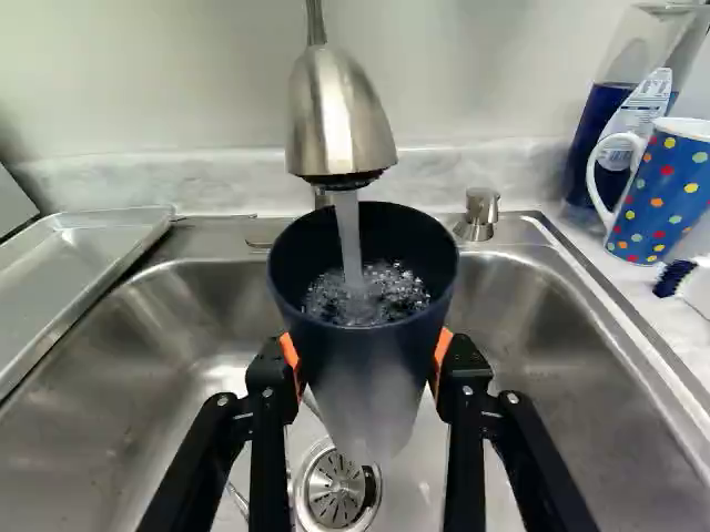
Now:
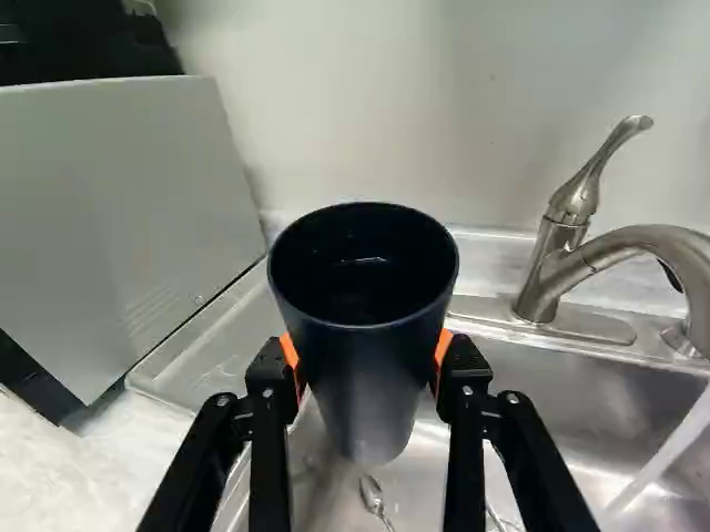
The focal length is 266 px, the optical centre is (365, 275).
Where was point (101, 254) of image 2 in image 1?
out of view
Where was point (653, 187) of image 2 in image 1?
[427, 78]
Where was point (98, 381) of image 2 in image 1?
out of view
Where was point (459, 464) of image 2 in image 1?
on the gripper
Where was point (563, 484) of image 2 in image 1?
on the gripper
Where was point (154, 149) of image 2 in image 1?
out of view
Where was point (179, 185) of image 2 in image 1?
out of view
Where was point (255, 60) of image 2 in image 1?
out of view
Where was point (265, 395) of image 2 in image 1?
on the gripper
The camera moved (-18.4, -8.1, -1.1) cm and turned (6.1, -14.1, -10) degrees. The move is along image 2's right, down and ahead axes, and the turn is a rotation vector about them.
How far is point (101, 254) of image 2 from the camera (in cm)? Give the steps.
Same point in image 1: out of view, so can't triangulate
Depth ≈ 28.0 cm
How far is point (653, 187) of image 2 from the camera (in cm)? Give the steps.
Same point in image 1: (427, 78)
Lens distortion: too large to triangulate
Depth ≈ 35.0 cm
